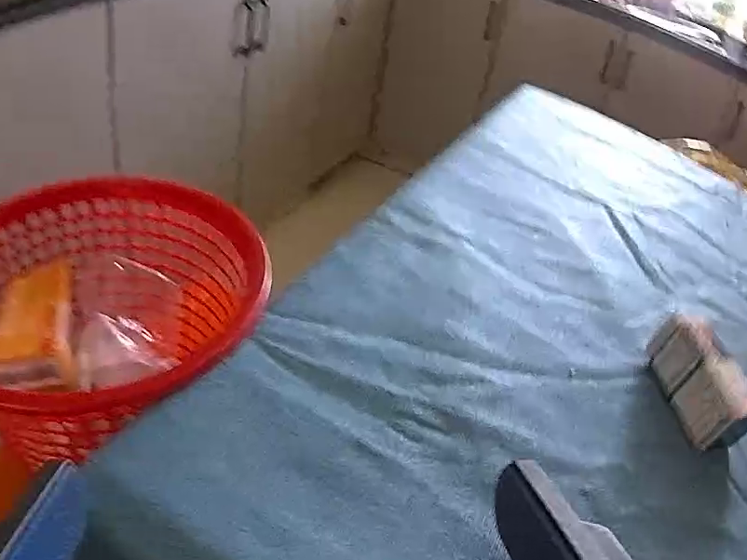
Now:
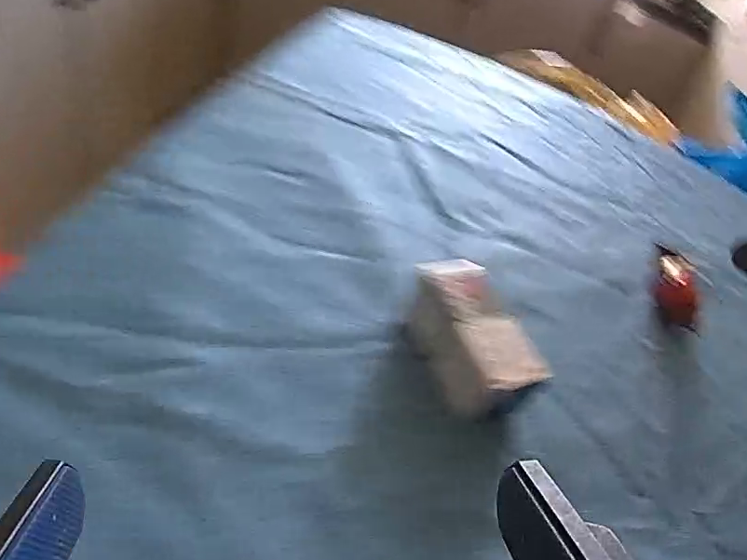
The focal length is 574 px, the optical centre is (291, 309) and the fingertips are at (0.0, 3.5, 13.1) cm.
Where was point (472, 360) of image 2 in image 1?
[721, 396]
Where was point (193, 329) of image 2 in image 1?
[479, 353]
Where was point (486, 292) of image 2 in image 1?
[714, 341]
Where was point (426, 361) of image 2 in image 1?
[671, 397]
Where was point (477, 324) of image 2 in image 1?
[720, 366]
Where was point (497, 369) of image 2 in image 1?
[738, 405]
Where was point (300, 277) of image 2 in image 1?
[557, 318]
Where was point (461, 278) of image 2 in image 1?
[702, 327]
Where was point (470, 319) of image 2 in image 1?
[715, 361]
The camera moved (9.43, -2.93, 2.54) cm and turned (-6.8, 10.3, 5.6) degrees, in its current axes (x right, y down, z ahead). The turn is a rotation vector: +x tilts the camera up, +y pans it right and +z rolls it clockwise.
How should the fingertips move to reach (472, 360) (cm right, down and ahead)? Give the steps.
In image 1: (721, 396)
Lens distortion: too large to triangulate
Depth by eye ≈ 26.0 cm
Right of the camera ≈ 8.5 cm
Down from the camera ≈ 2.4 cm
Offset = (right, down, depth) − fingertips = (8.5, 2.4, 26.0) − (0.0, 3.5, 13.1) = (8.5, -1.1, 12.9) cm
Between the fingers? no
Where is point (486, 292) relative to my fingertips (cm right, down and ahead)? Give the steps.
In image 1: (714, 341)
Lens distortion: too large to triangulate
Depth by eye ≈ 28.2 cm
Right of the camera ≈ 10.0 cm
Down from the camera ≈ -0.9 cm
Offset = (right, down, depth) − fingertips = (10.0, -0.9, 28.2) − (0.0, 3.5, 13.1) = (10.0, -4.4, 15.1) cm
Between the fingers? no
